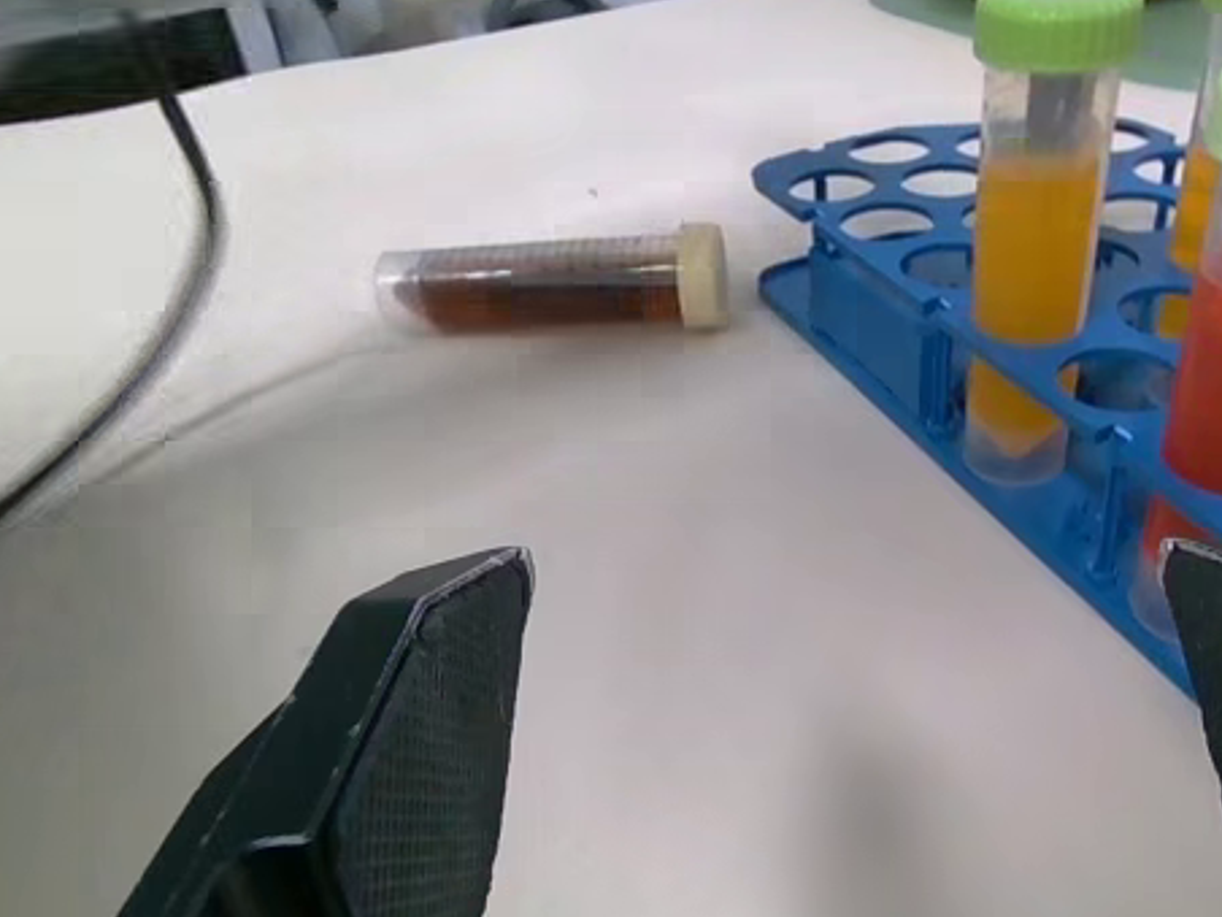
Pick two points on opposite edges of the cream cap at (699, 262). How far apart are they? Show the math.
Real span ≈ 3.4 cm
Endpoints: (697, 223), (705, 328)
Span in the image = sqrt((705 - 697)^2 + (328 - 223)^2) = 105 px
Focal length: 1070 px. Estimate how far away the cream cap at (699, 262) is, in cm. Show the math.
Distance from the camera = focal length * real span / span in the image = 1070 * 3.4 / 105 = 34.6 cm
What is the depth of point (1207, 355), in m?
0.193
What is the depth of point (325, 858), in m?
0.060
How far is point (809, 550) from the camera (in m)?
0.264
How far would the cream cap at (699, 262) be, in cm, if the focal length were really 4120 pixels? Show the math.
Distance from the camera = focal length * real span / span in the image = 4120 * 3.4 / 105 = 133.4 cm
